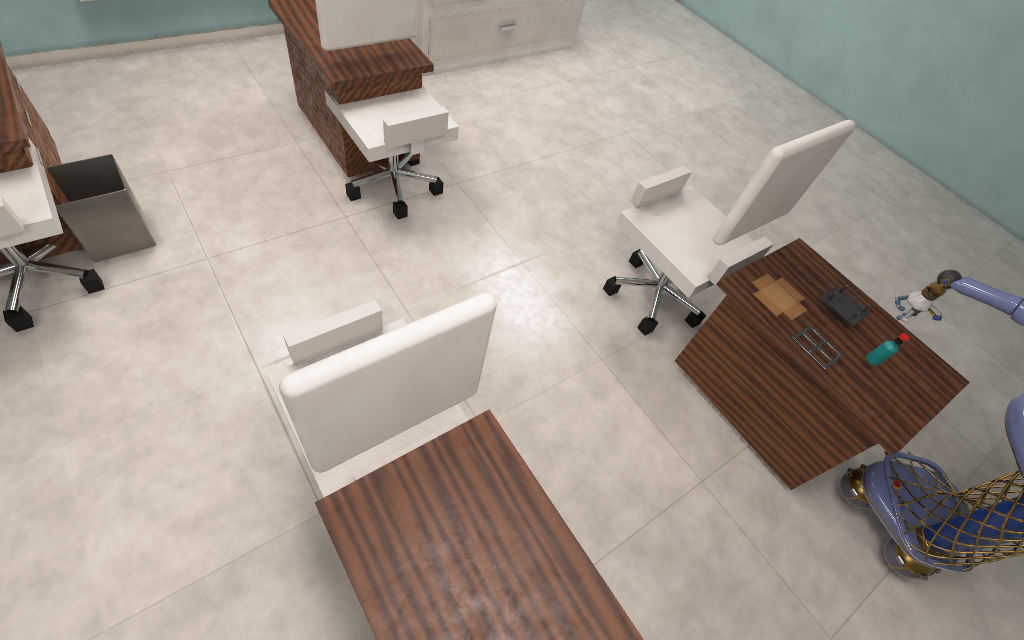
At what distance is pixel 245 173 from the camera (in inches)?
130.58

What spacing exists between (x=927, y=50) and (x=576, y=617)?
5.324m

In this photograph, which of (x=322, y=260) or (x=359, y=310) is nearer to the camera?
(x=359, y=310)

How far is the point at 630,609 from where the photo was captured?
86.63 inches

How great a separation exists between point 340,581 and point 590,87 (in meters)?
4.227

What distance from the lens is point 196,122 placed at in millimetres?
3519

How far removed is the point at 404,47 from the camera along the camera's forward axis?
3.101 m

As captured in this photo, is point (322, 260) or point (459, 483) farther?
point (322, 260)

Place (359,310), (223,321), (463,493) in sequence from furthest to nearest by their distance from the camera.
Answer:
(223,321) → (359,310) → (463,493)

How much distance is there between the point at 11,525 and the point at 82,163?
1.722m

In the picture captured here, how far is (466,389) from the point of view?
1.646 meters

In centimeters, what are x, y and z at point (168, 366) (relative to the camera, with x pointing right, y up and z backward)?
(-164.2, -22.2, -249.3)

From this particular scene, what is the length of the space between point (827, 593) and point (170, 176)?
13.783 feet

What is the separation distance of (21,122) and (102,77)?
1756mm

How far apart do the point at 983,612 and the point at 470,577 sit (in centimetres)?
258.2

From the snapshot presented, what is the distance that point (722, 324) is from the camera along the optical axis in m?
2.546

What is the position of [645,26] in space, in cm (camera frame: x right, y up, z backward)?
(140.9, 309.8, -550.7)

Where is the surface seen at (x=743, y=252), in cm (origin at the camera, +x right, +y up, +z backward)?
(113.8, 33.2, -256.4)

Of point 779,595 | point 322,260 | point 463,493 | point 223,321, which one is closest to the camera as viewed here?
point 463,493

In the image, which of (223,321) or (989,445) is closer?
(223,321)

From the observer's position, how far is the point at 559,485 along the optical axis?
8.081ft

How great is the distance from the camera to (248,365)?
2562 millimetres

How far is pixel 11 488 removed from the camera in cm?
209.2
